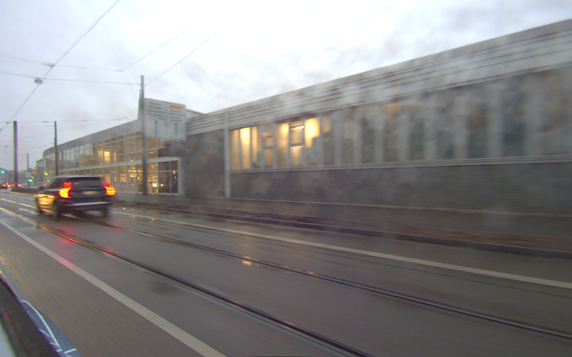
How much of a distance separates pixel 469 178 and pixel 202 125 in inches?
670

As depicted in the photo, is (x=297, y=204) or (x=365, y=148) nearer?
(x=365, y=148)

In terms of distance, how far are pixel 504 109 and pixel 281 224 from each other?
845 centimetres

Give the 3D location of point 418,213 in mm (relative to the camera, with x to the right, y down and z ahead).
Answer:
(5274, 1341, 11439)

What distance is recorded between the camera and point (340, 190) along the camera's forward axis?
46.4 ft

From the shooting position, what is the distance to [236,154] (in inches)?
760

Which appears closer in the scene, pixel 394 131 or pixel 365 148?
pixel 394 131

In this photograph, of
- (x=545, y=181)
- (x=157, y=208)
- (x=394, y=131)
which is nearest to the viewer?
(x=545, y=181)

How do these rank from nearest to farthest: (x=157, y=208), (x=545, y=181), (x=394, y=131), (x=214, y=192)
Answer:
(x=545, y=181) < (x=394, y=131) < (x=157, y=208) < (x=214, y=192)

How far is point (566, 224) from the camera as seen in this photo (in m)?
9.03

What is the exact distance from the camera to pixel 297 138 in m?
16.0

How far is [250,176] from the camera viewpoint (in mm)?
18293

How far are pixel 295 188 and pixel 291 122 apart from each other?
3508 mm

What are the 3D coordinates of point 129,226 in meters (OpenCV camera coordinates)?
(-5.01, 1.56, 9.77)

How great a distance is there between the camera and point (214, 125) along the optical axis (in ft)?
67.9

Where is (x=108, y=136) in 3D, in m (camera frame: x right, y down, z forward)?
(-19.38, -4.50, 33.35)

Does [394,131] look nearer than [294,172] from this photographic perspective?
Yes

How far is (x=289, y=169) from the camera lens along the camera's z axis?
1610cm

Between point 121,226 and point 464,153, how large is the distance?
12.3 meters

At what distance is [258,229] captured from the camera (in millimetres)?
17734

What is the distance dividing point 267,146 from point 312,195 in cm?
417

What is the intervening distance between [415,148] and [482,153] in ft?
7.45

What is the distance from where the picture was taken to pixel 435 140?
451 inches
